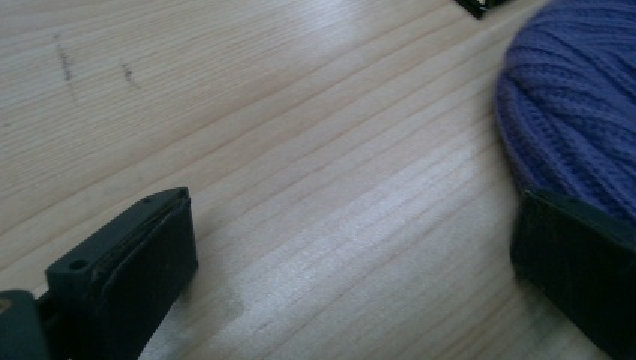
[INFO] point column 101, row 78 camera depth: 13.0 centimetres
[INFO] range to point column 216, row 239: 10.0 centimetres
[INFO] proximity winner point column 222, row 36 vs point column 309, row 233: point column 309, row 233
[INFO] camera-to-beanie at column 573, row 119 distance: 9.0 centimetres
[INFO] point column 227, row 183 distance from viewpoint: 10.8 centimetres
[INFO] point column 152, row 246 depth estimate: 6.6 centimetres
